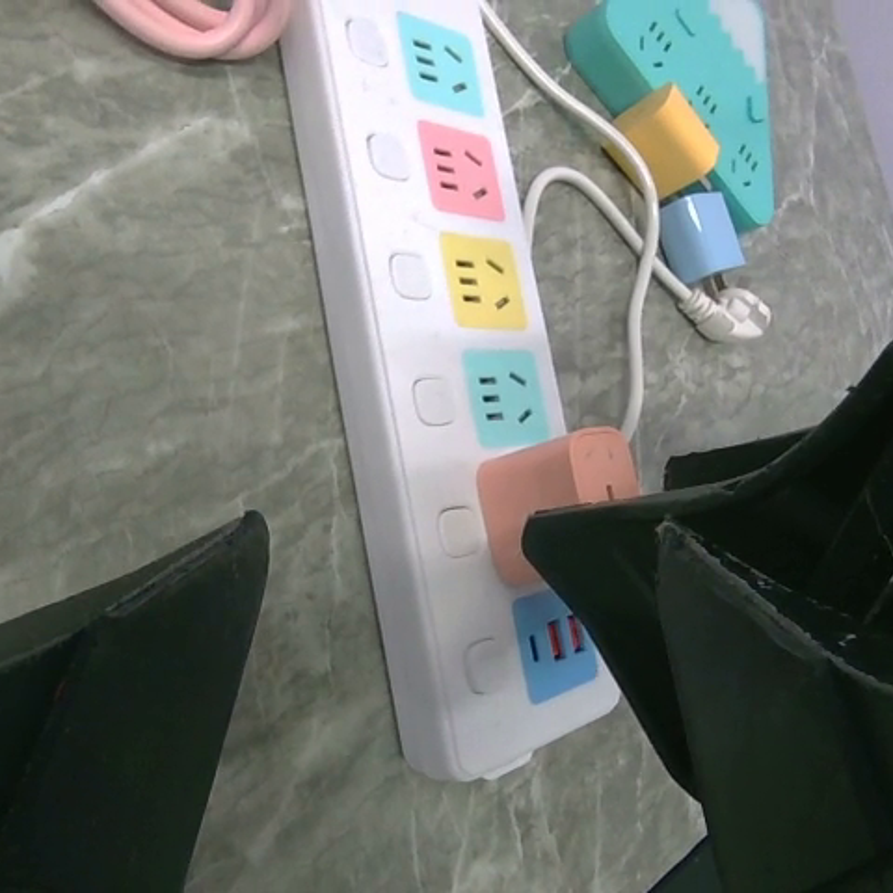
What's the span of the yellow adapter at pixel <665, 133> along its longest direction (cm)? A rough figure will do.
About 5 centimeters.

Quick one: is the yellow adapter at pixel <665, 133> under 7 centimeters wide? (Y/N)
Y

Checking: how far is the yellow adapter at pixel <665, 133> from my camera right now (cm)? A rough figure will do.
I'd say 35 centimeters.

